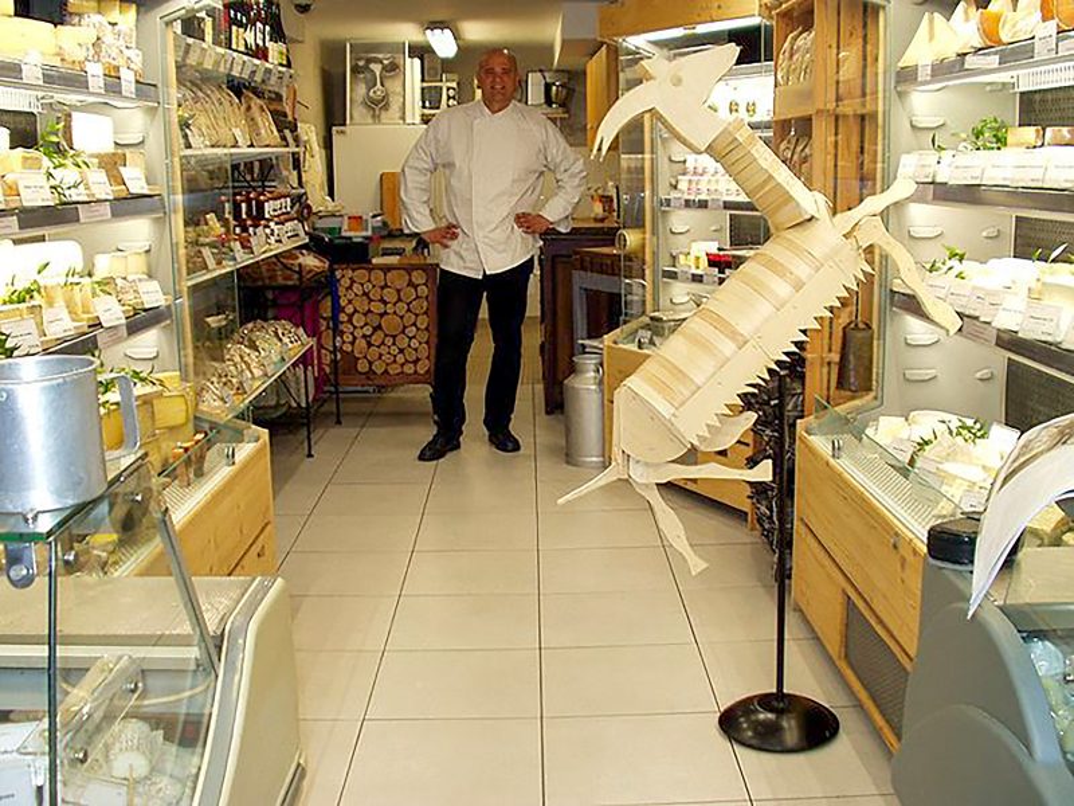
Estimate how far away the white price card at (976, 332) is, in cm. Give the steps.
Endpoints: (962, 326), (996, 337)
Physical span ≈ 8.9 cm
Span in the image = √((996 − 962)² + (337 − 326)²) = 36 px
Focal length ≈ 1240 px
Distance from the camera = focal length × physical span ÷ span in the image = 1240 × 8.9 ÷ 36 = 306.6 cm
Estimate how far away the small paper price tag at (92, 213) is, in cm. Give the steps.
Endpoints: (78, 215), (111, 209)
Physical span ≈ 9.0 cm
Span in the image = √((111 − 78)² + (215 − 209)²) = 34 px
Distance from the camera = focal length × physical span ÷ span in the image = 1240 × 9.0 ÷ 34 = 328.2 cm
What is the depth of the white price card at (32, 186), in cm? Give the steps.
Endpoints: (15, 174), (55, 203)
Physical span ≈ 11.7 cm
Span in the image = √((55 − 15)² + (203 − 174)²) = 49 px
Distance from the camera = focal length × physical span ÷ span in the image = 1240 × 11.7 ÷ 49 = 296.1 cm
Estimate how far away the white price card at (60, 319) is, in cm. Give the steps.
Endpoints: (58, 305), (58, 338)
Physical span ≈ 8.3 cm
Span in the image = 338 − 305 = 33 px
Distance from the camera = focal length × physical span ÷ span in the image = 1240 × 8.3 ÷ 33 = 311.9 cm
